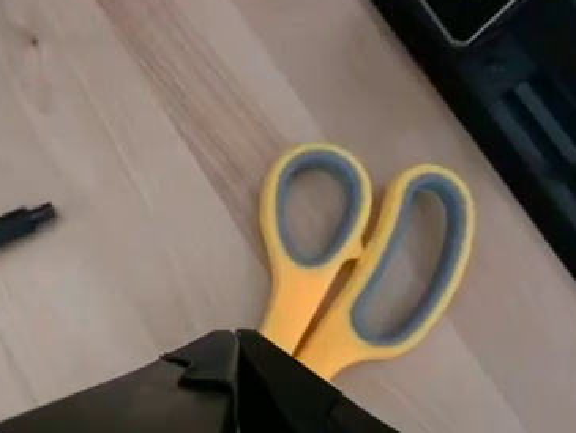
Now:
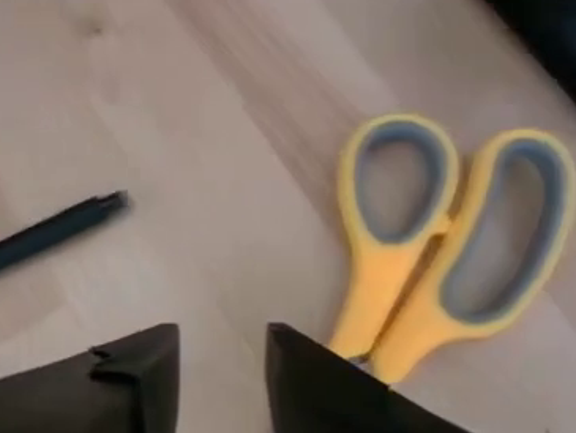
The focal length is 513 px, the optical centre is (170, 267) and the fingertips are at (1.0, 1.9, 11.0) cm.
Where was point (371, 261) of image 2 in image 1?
[289, 282]
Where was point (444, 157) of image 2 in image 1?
[359, 186]
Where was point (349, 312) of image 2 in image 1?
[267, 331]
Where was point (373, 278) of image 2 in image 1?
[290, 299]
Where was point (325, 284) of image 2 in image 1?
[246, 303]
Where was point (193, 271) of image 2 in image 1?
[120, 285]
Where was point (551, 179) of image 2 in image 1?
[453, 213]
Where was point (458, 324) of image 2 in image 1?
[367, 346]
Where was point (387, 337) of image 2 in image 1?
[301, 356]
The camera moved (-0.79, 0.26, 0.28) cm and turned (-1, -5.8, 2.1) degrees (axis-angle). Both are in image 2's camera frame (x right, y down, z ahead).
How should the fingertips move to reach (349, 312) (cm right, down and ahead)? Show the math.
Same point in image 1: (267, 331)
Lens distortion: small
With the camera's turn undone = (267, 331) rotated by (1, 5.8, -2.1) degrees = (324, 319)
Parallax in x = 324 − 349 = -25 px
Pixels from centre = 324 − 170 = 154 px
Depth = (focal length × move right − pixels from centre × move ahead) ÷ parallax = (513 × (-0.79) − 154 × 0.28) ÷ (-25) = (-405.27 − 43.12) ÷ (-25) = -448.39 ÷ (-25) = 17.9 cm
Right of the camera = (x − centre x) × depth ÷ focal length = (349 − 170) × 17.9 ÷ 513 = 6.2 cm
Down from the camera = (y − centre y) × depth ÷ focal length = (312 − 267) × 17.9 ÷ 513 = 1.6 cm
Offset = (right, down, depth) − fingertips = (6.2, 1.6, 17.9) − (1.0, 1.9, 11.0) = (5.2, -0.3, 6.9) cm
If I closed now, would that point be between the fingertips? no
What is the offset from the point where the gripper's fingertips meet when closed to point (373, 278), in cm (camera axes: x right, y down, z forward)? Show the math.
Same point in image 1: (290, 299)
Lens distortion: small
With the camera's turn undone = (290, 299) rotated by (1, 5.8, -2.1) degrees = (347, 285)
Parallax in x = 347 − 373 = -26 px
Pixels from centre = 347 − 170 = 177 px
Depth = (focal length × move right − pixels from centre × move ahead) ÷ parallax = (513 × (-0.79) − 177 × 0.28) ÷ (-26) = (-405.27 − 49.56) ÷ (-26) = -454.83 ÷ (-26) = 17.5 cm
Right of the camera = (x − centre x) × depth ÷ focal length = (373 − 170) × 17.5 ÷ 513 = 6.9 cm
Down from the camera = (y − centre y) × depth ÷ focal length = (278 − 267) × 17.5 ÷ 513 = 0.4 cm
Offset = (right, down, depth) − fingertips = (6.9, 0.4, 17.5) − (1.0, 1.9, 11.0) = (5.9, -1.5, 6.5) cm
If I closed now, would that point be between the fingertips? no
